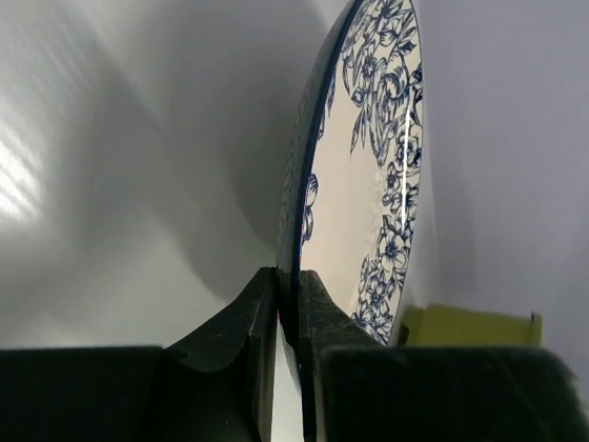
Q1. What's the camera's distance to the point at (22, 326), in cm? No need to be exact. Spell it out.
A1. Twelve centimetres.

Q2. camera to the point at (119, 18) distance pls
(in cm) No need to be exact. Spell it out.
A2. Thirteen centimetres.

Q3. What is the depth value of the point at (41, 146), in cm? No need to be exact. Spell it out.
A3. Twelve centimetres.

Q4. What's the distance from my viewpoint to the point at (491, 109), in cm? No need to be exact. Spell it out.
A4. Fifty centimetres.

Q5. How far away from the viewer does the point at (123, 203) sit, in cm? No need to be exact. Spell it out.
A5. Fourteen centimetres.

